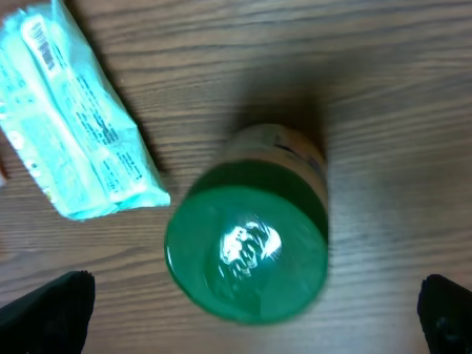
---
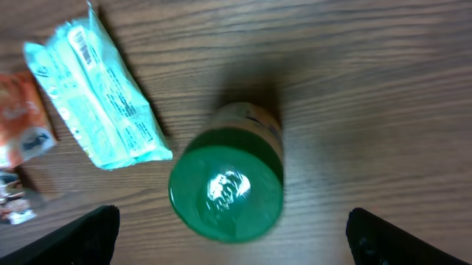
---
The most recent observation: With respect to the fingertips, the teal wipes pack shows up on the left side of the frame.
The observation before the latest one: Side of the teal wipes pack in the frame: left.
